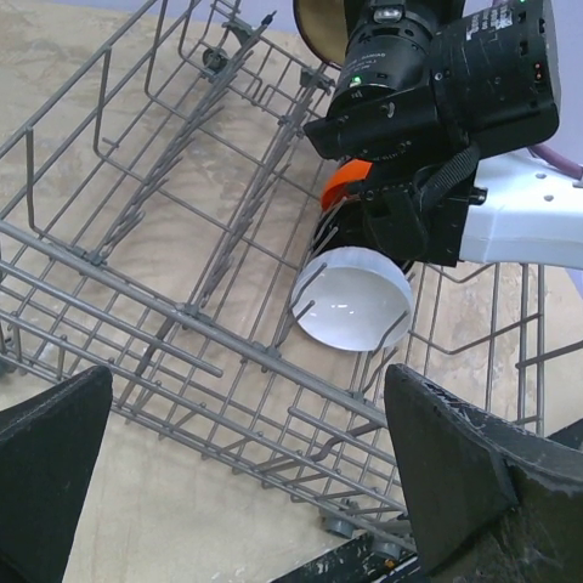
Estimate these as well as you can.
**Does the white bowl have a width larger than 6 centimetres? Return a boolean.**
True

